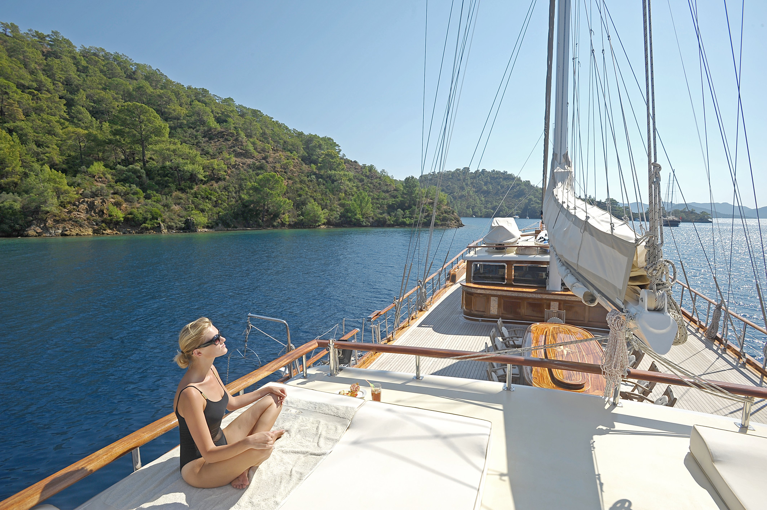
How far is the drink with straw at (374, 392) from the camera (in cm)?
317.8
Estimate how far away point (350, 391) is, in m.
3.266
